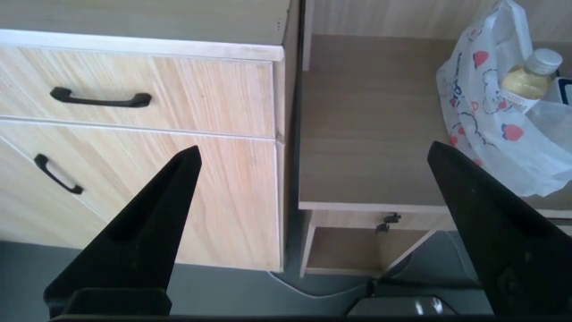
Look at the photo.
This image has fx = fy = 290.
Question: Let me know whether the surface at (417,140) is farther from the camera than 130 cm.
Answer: no

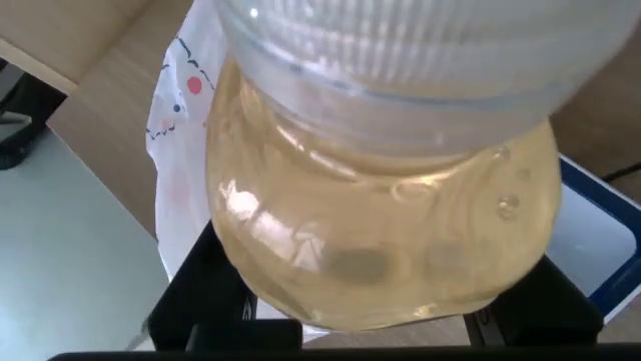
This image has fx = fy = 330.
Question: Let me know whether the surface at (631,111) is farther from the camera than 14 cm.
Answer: yes

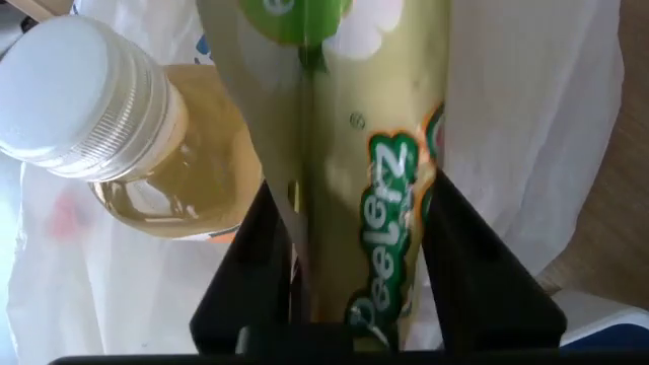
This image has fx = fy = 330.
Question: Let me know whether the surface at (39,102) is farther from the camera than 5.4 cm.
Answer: yes

